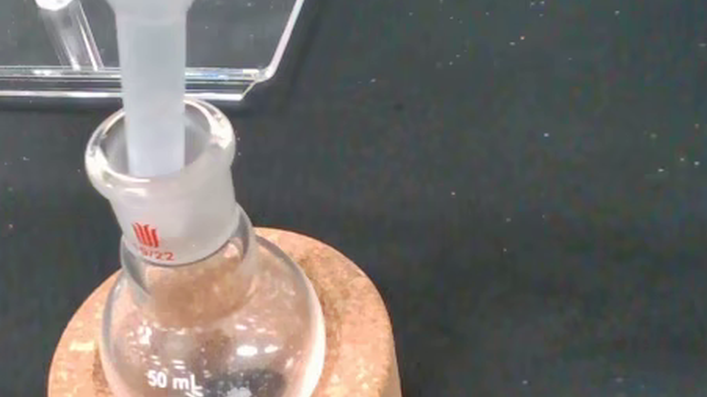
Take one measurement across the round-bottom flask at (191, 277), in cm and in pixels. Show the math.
Physical size ≈ 3.8 cm
Edges: (114, 289), (295, 263)
Apparent size = √((295 − 114)² + (289 − 263)²) = 183 px
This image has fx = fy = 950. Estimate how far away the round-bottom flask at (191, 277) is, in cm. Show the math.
Distance from the camera = focal length × physical size ÷ apparent size = 950 × 3.8 ÷ 183 = 19.7 cm
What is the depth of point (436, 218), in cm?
27.0
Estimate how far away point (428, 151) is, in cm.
29.0
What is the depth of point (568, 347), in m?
0.233
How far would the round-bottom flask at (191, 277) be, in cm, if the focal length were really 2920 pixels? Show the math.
Distance from the camera = focal length × physical size ÷ apparent size = 2920 × 3.8 ÷ 183 = 60.6 cm
